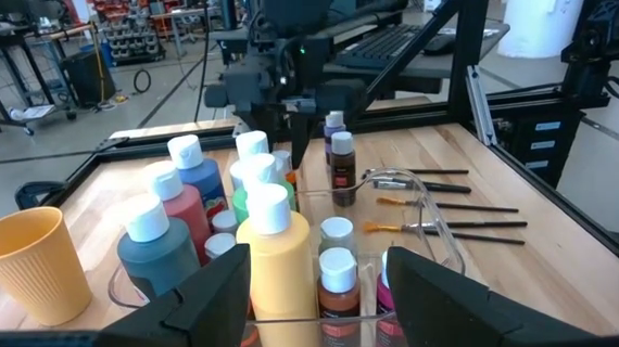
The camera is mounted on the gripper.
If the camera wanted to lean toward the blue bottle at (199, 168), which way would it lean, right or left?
left
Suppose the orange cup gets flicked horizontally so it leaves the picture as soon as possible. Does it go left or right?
left
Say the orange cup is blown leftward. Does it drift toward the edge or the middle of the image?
the edge
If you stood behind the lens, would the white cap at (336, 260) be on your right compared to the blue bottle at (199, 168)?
yes
